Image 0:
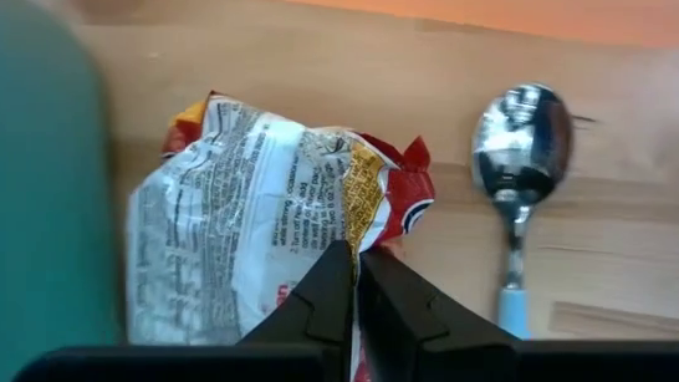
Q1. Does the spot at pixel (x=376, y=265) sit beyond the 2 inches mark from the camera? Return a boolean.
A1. true

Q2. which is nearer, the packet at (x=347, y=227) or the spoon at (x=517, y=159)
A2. The packet is in front.

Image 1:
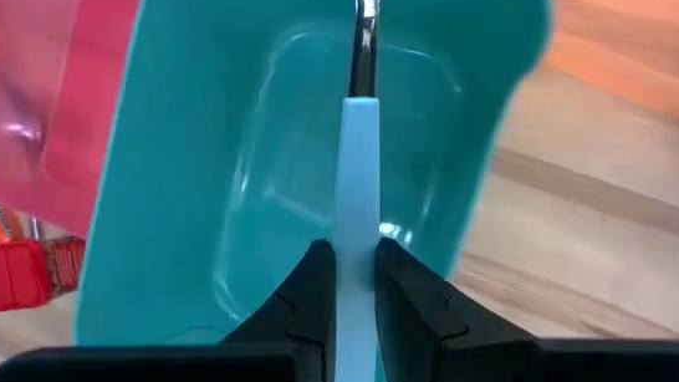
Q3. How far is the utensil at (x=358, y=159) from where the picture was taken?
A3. Somewhere near 3.9 inches.

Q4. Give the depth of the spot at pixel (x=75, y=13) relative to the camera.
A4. Roughly 13.4 inches.

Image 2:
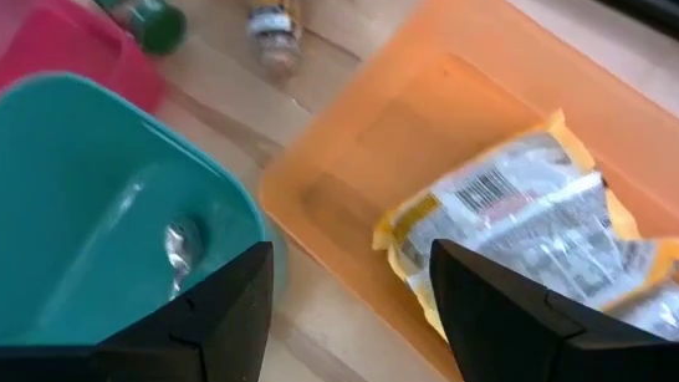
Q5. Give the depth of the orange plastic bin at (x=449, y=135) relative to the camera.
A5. I'd say 11.7 inches.

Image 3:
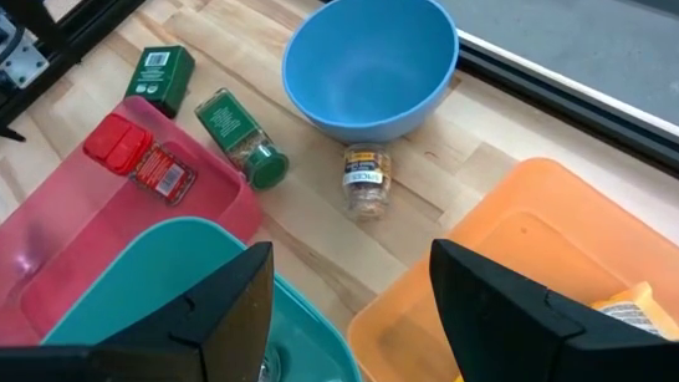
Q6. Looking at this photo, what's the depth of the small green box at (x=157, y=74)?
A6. Estimated at 17.9 inches.

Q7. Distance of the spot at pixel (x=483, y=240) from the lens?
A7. Roughly 13.0 inches from the viewpoint.

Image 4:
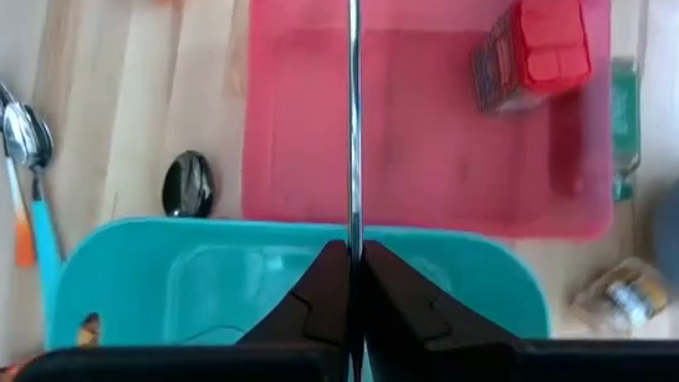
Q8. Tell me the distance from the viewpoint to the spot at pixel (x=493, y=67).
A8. Approximately 12.5 inches.

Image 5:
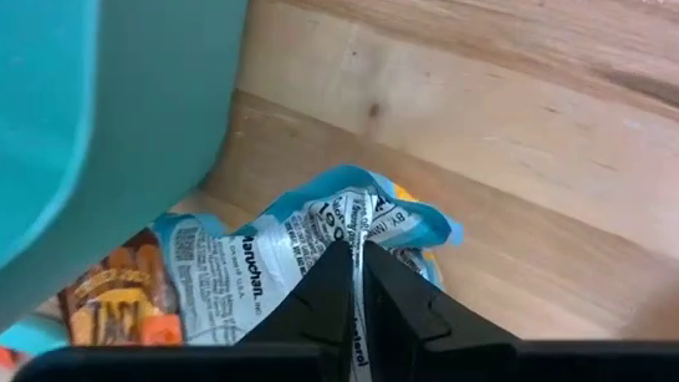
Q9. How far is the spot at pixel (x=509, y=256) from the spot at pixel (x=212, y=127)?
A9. It comes to 4.2 inches.

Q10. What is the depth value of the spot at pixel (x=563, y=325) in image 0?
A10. 5.7 inches or so.

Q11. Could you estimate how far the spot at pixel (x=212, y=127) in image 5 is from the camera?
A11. Approximately 5.4 inches.

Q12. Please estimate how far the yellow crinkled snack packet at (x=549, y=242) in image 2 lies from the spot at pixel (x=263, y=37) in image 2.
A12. Approximately 9.0 inches.

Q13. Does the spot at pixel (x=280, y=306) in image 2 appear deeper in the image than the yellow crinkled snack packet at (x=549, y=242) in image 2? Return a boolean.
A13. true

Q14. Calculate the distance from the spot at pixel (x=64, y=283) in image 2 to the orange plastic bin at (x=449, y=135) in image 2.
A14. Close to 12.5 inches.

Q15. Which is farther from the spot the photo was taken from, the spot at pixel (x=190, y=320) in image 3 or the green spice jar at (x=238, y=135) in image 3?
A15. The green spice jar at (x=238, y=135) in image 3 is the more distant one.

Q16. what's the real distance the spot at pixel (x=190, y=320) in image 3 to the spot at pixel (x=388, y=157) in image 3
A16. Roughly 12.0 inches in a straight line.

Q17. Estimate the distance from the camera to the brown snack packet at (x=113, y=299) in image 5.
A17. About 7.0 inches.

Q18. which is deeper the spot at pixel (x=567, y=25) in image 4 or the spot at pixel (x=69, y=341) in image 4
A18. Probably the spot at pixel (x=567, y=25) in image 4.

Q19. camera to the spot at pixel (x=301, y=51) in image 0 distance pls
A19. The camera is 5.9 inches from the spot at pixel (x=301, y=51) in image 0.

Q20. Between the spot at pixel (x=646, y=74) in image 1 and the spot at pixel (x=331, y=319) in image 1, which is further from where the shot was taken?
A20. The spot at pixel (x=646, y=74) in image 1, by depth.

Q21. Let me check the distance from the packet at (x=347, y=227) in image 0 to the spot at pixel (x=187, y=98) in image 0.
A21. It comes to 3.7 inches.

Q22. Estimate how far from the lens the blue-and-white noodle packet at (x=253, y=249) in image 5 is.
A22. 4.7 inches from the camera.

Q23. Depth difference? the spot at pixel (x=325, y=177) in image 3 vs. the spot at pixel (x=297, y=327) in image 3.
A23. 2.3 inches.

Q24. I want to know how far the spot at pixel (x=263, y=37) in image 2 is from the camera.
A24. I'd estimate 11.5 inches.

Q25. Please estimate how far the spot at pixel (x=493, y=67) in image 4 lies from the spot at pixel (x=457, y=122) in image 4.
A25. Close to 2.1 inches.

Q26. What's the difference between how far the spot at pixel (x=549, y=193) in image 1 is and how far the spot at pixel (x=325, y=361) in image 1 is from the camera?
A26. Depth difference is 8.1 inches.

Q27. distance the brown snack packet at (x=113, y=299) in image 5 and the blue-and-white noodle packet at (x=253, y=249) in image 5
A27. About 3.9 inches apart.

